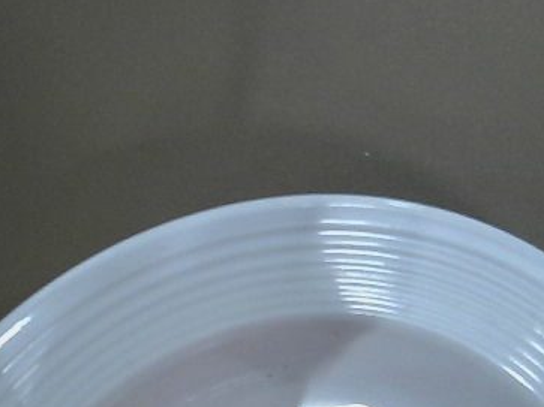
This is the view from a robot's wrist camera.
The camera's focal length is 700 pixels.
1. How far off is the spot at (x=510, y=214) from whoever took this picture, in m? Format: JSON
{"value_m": 0.210}
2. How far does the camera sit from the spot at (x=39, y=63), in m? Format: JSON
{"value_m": 0.181}
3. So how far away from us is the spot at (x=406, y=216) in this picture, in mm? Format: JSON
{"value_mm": 165}
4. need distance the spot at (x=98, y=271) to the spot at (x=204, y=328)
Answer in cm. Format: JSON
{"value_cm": 2.8}
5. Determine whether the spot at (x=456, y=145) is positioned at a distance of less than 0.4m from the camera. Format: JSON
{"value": true}
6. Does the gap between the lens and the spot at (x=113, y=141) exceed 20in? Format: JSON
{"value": false}
